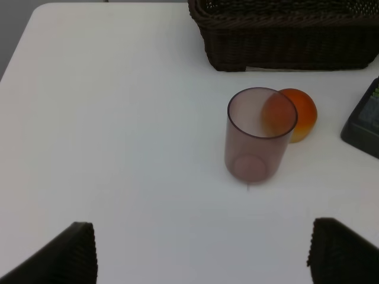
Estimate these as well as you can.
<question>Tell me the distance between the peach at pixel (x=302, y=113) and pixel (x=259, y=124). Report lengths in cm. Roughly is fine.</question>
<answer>The straight-line distance between the peach at pixel (x=302, y=113) and pixel (x=259, y=124) is 6 centimetres.</answer>
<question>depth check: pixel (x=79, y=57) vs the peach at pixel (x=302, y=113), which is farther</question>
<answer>Of pixel (x=79, y=57) and the peach at pixel (x=302, y=113), the one sitting further away is pixel (x=79, y=57).</answer>
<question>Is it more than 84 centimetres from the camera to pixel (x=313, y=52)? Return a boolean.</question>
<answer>false</answer>
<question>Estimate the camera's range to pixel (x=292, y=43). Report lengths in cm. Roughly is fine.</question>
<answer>Measured from the camera, pixel (x=292, y=43) is 48 centimetres away.</answer>
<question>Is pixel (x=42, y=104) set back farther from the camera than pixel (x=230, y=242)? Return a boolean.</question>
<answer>true</answer>
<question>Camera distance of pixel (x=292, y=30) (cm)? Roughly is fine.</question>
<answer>In camera coordinates, pixel (x=292, y=30) has a depth of 45 centimetres.</answer>
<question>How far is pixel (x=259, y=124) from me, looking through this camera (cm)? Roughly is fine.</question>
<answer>Pixel (x=259, y=124) is at a depth of 42 centimetres.</answer>
